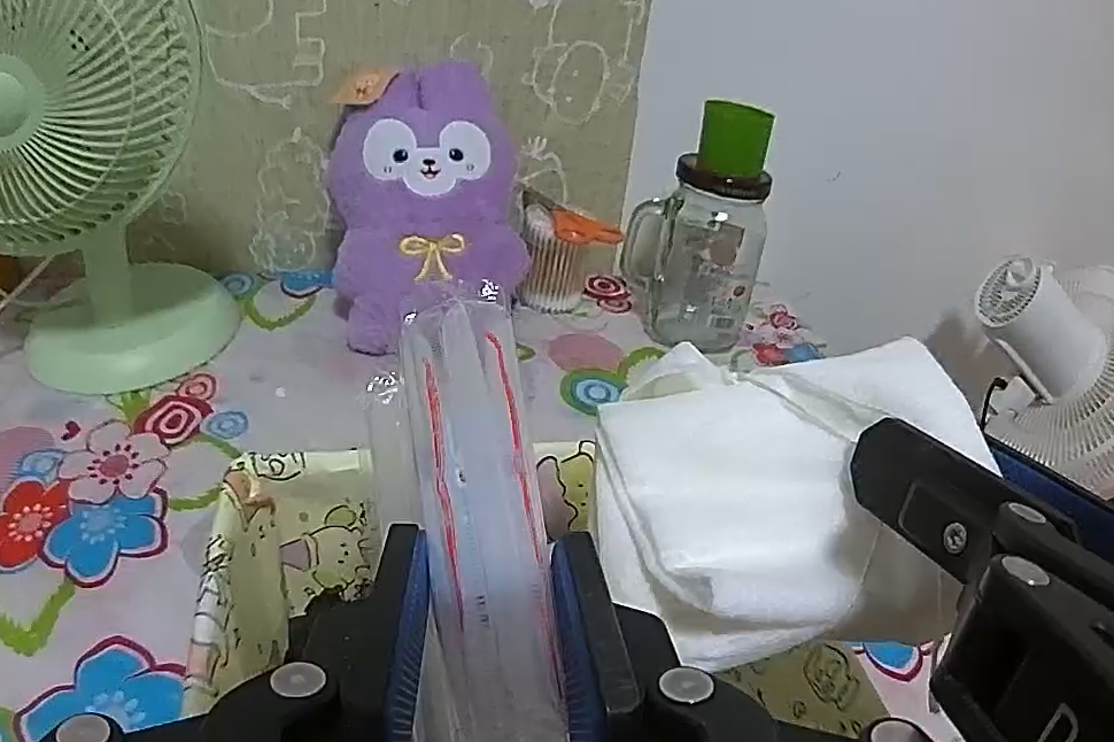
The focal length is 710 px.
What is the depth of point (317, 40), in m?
0.51
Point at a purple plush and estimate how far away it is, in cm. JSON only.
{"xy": [420, 165], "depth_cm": 48.5}
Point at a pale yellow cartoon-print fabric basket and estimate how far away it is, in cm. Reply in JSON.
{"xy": [293, 539], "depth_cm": 26.6}
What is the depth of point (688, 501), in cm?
13.9
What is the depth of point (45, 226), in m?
0.35
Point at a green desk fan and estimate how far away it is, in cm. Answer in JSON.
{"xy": [31, 41], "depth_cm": 27.7}
